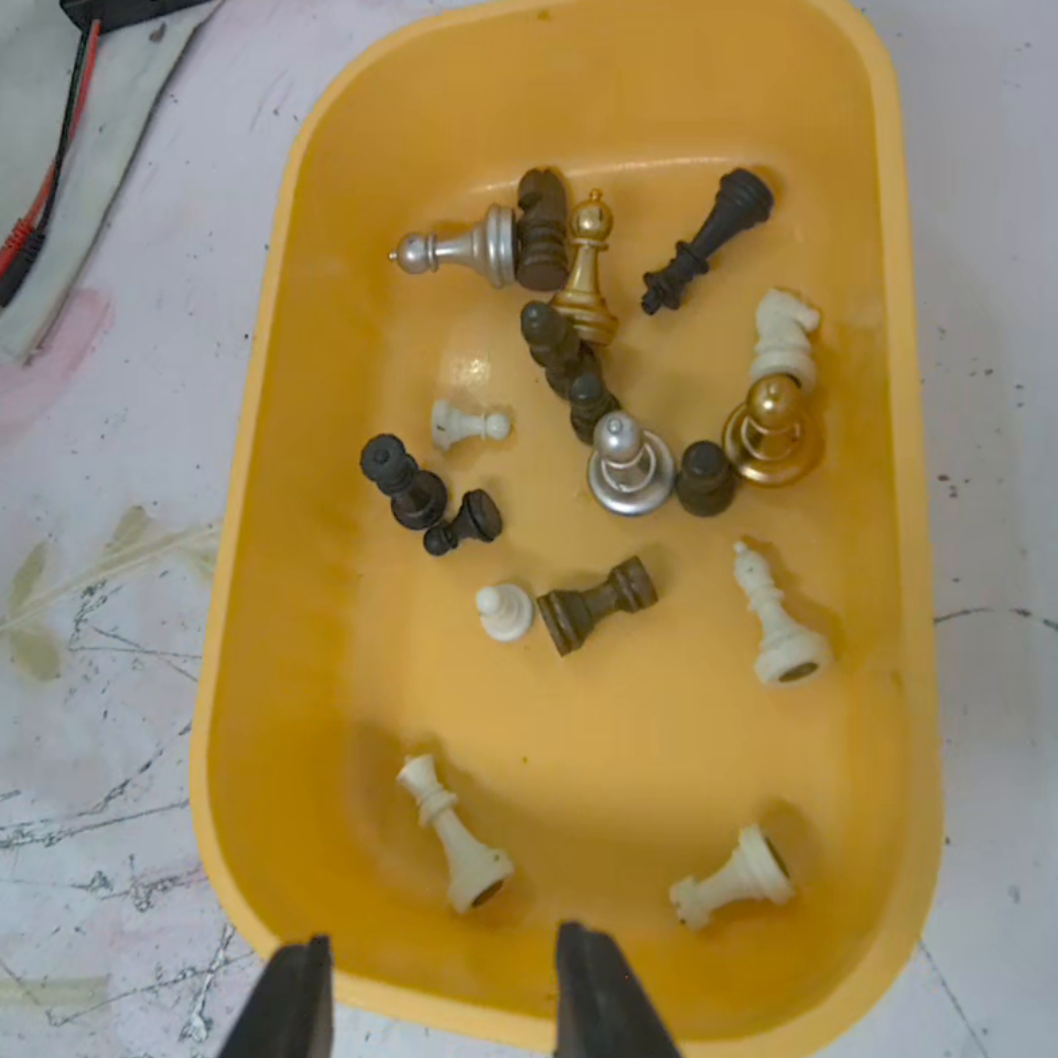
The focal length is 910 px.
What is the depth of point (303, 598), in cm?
26.2
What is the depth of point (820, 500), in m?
0.25
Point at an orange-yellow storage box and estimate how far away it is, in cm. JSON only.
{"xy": [620, 88], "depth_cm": 27.6}
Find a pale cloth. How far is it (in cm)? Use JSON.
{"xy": [34, 144], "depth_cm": 39.4}
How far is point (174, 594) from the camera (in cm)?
31.6
